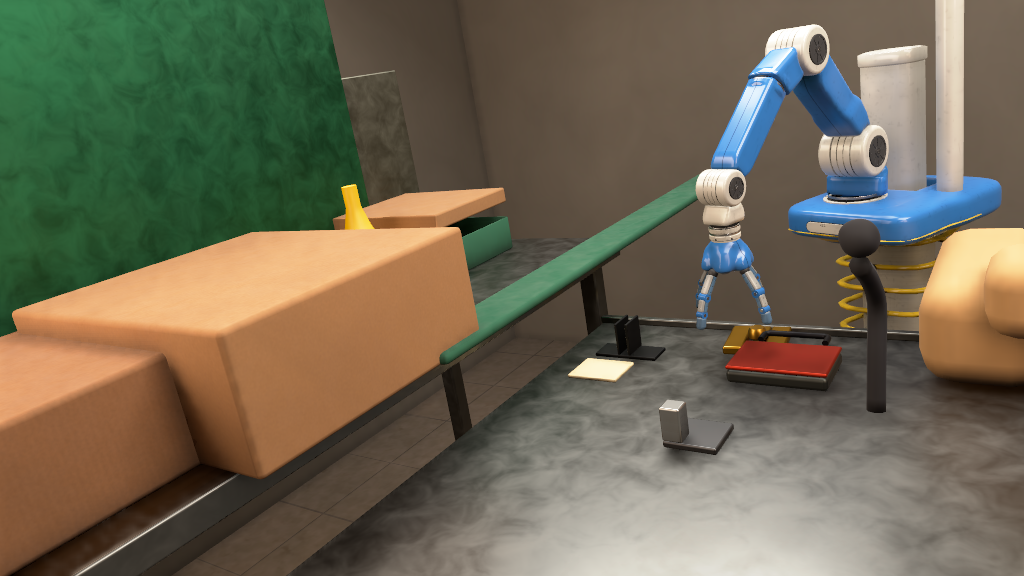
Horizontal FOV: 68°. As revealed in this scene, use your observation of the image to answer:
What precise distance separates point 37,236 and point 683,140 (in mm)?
2489

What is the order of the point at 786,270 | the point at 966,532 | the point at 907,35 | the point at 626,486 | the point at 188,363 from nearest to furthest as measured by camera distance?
the point at 966,532 → the point at 188,363 → the point at 626,486 → the point at 907,35 → the point at 786,270

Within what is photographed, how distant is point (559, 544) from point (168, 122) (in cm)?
122.3

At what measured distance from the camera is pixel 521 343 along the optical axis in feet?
13.129

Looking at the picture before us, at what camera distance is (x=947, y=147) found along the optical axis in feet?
5.353

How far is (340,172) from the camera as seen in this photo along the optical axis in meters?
2.026

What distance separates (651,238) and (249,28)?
84.00 inches

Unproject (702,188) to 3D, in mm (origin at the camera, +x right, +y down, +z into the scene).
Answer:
(365, -191, 1445)

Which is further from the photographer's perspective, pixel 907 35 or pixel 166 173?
pixel 907 35

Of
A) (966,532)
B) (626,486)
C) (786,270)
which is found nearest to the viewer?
(966,532)

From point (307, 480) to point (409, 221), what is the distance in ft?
5.001

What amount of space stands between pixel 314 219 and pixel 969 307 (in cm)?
146.8

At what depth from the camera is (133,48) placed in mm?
1556

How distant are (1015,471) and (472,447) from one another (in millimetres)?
814

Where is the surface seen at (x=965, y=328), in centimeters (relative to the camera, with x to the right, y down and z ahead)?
(72.0, 6.4, 119.8)

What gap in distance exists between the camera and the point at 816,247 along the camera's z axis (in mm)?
3065

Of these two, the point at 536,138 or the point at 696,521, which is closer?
the point at 696,521

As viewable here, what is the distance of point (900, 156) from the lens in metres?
1.745

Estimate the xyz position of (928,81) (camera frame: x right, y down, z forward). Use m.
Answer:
(1.471, -0.729, 2.664)

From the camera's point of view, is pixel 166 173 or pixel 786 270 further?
pixel 786 270

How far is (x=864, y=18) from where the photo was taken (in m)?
2.709

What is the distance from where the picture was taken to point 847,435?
1171 mm

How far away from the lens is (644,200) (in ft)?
11.211
